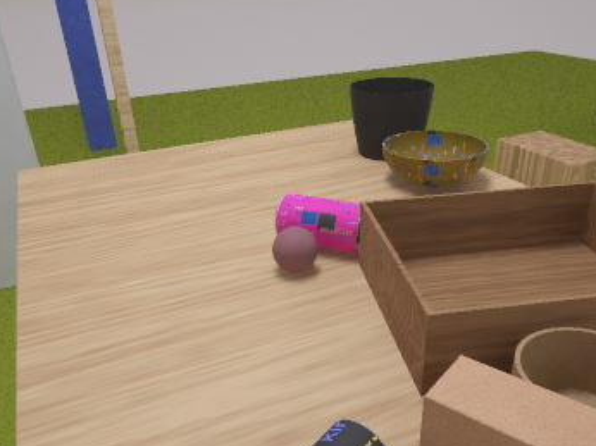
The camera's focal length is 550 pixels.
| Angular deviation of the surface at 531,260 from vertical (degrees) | 90 |
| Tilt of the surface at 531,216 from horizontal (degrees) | 90 |
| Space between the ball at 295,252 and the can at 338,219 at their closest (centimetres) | 1.5 |
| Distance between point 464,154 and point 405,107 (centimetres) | 13.4 |
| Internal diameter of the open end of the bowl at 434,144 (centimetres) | 16.7 |
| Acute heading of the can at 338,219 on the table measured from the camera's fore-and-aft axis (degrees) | 64 |
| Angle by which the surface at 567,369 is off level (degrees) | 82 |
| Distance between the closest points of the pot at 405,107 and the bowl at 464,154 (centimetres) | 1.5 |
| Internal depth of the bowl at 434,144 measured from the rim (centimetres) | 5.6 |
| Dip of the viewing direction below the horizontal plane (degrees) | 24 |
